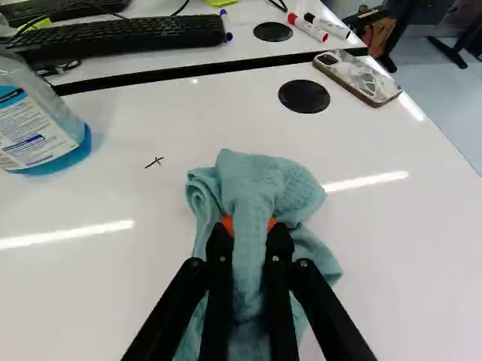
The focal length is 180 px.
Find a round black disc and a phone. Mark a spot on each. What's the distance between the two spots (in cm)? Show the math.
Round black disc: at (304, 97), depth ~ 31.1 cm
Phone: at (358, 77), depth ~ 32.6 cm
Difference across the image ~ 11.3 cm
Depth difference = 32.6 - 31.1 = 1.5 cm
Straight-line distance = sqrt(difference across the image**2 + depth difference**2) = sqrt(11.3**2 + 1.5**2) = 11.4 cm
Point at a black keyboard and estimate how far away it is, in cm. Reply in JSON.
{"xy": [120, 37], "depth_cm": 33.7}
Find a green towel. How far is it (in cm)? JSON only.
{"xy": [259, 184], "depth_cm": 14.8}
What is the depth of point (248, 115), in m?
0.291
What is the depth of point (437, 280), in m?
0.183
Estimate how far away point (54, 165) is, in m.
0.227
